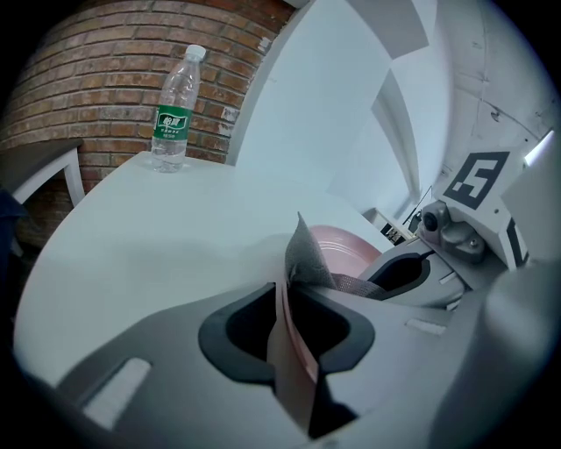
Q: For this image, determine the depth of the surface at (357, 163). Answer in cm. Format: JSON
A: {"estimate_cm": 83}
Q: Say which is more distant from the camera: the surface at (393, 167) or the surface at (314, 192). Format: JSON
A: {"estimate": "surface at (393, 167)"}
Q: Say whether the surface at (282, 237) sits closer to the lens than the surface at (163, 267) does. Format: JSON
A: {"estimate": false}
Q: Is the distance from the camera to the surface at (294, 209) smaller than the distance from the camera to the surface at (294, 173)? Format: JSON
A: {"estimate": true}
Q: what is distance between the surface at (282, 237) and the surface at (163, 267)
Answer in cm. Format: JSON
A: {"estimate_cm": 15}
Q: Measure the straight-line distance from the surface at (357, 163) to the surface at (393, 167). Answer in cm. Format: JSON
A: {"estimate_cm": 68}
